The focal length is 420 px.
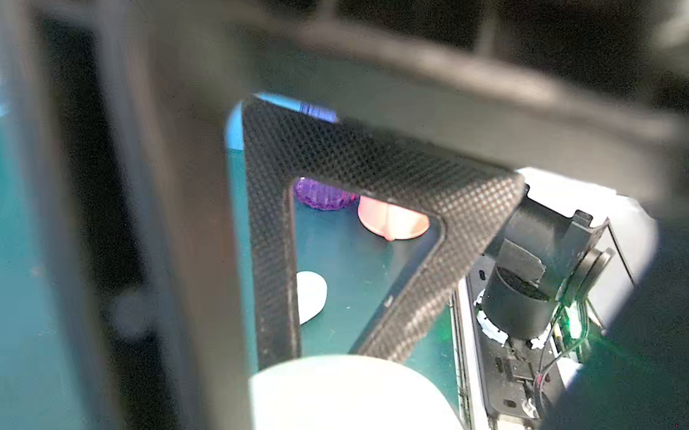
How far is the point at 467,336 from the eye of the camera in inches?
16.73

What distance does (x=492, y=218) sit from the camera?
8.9 cm

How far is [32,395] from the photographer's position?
32.5cm

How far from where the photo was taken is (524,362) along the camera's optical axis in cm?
40.3

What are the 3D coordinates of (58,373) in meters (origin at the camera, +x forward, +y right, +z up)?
(0.342, -0.240, -0.123)

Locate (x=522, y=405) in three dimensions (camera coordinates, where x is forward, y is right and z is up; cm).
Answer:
(37.1, 15.1, -15.2)

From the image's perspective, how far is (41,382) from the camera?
334 mm

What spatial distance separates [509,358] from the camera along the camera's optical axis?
1.330ft

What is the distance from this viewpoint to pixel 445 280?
94 mm

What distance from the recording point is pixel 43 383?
0.334 m

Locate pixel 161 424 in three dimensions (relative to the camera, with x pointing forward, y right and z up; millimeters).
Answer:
(43, -19, -20)

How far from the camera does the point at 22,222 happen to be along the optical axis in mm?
470
